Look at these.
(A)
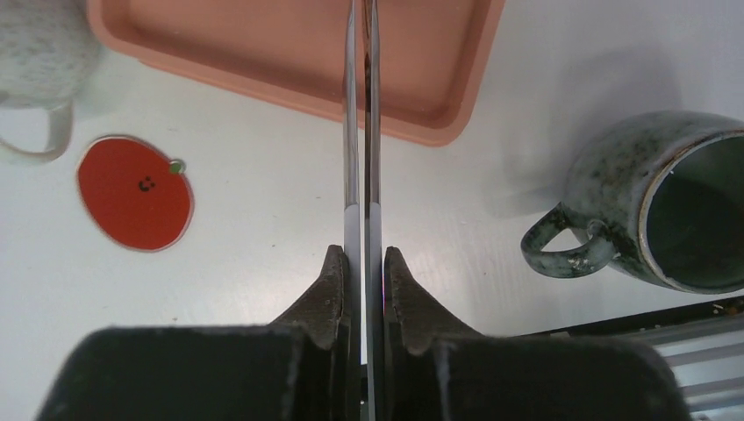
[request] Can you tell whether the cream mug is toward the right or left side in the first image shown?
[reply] left
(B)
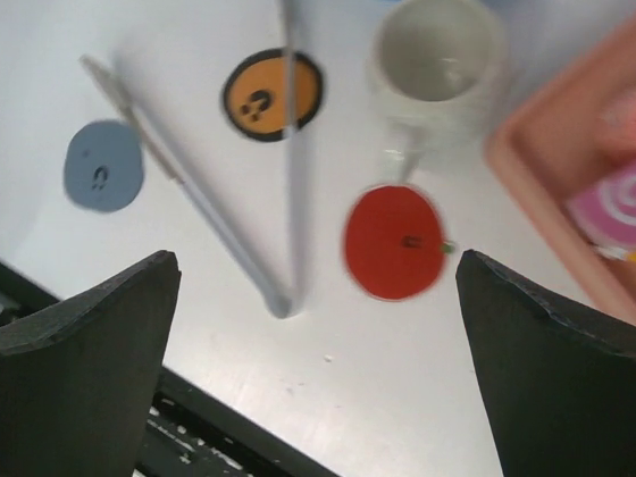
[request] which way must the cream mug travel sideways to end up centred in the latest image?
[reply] left
